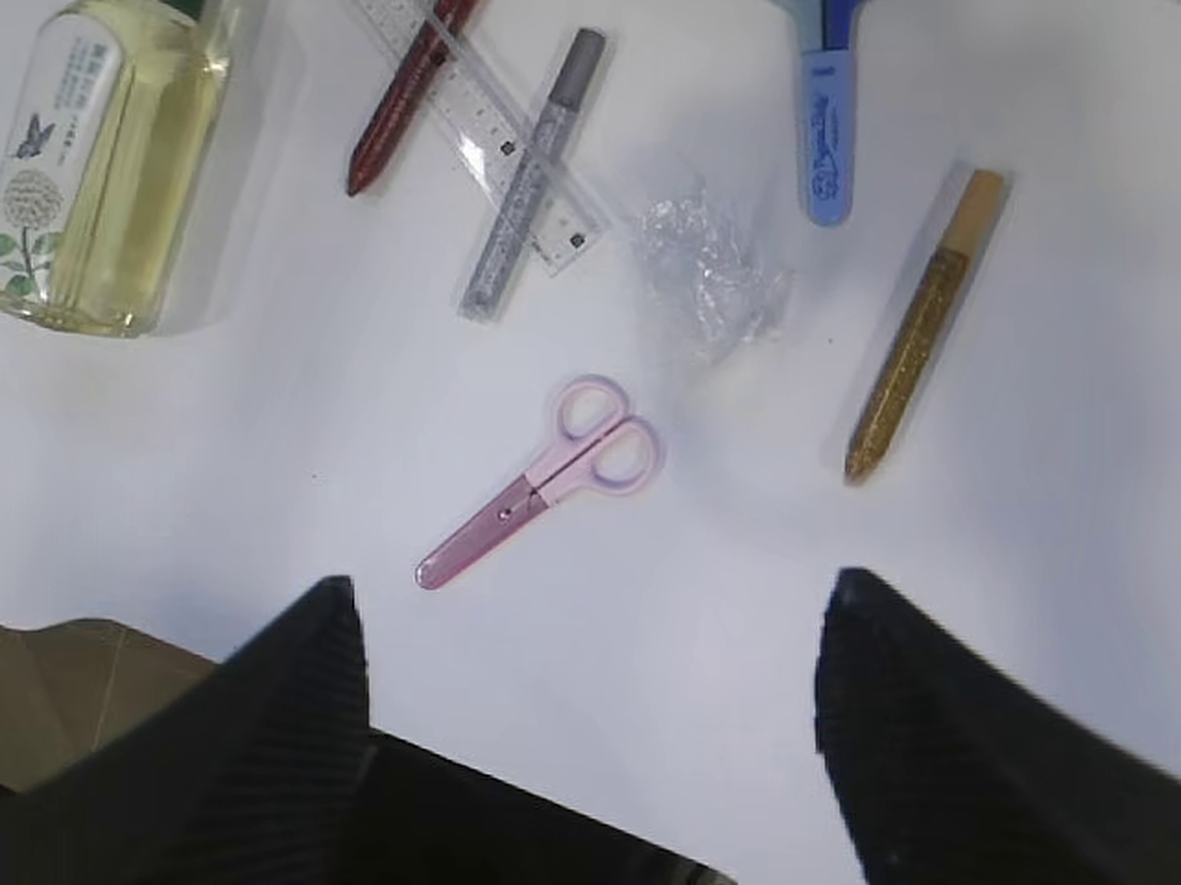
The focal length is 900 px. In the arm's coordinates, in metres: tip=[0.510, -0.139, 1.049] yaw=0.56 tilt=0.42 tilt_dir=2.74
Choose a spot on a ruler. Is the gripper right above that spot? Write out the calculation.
Ruler: pixel (489, 133)
Going straight down, the gripper lands at: (730, 417)
Gap right in the image ≈ -0.106 m
Gap up in the image ≈ 0.122 m
Image right, in the arm's axes = (cos(yaw), sin(yaw)) = (cos(0.56), sin(0.56)) = (0.847, 0.531)
Image up, in the arm's axes = (-sin(yaw), cos(yaw)) = (-0.531, 0.847)
Move = gap right · image right + gap up · image up = -0.106 · (0.847, 0.531) + 0.122 · (-0.531, 0.847) = (-0.155, 0.047) m
Target = tip + move = (0.510, -0.139) + (-0.155, 0.047) = (0.355, -0.092) m
Distance to move = √((-0.155)² + 0.047²) = 0.162 m
Lined up (within 0.02 m)? 0.162 ≥ 0.02, so no
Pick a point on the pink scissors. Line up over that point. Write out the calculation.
Pink scissors: pixel (572, 469)
Going straight down, the gripper lands at: (730, 417)
Gap right in the image ≈ -0.066 m
Gap up in the image ≈ -0.022 m
Image right, in the arm's axes = (cos(yaw), sin(yaw)) = (cos(0.56), sin(0.56)) = (0.847, 0.531)
Image up, in the arm's axes = (-sin(yaw), cos(yaw)) = (-0.531, 0.847)
Move = gap right · image right + gap up · image up = -0.066 · (0.847, 0.531) + (-0.022) · (-0.531, 0.847) = (-0.044, -0.054) m
Target = tip + move = (0.510, -0.139) + (-0.044, -0.054) = (0.466, -0.193) m
Distance to move = √((-0.044)² + (-0.054)²) = 0.070 m
Lined up before moving (within 0.02 m)? 0.070 ≥ 0.02, so no
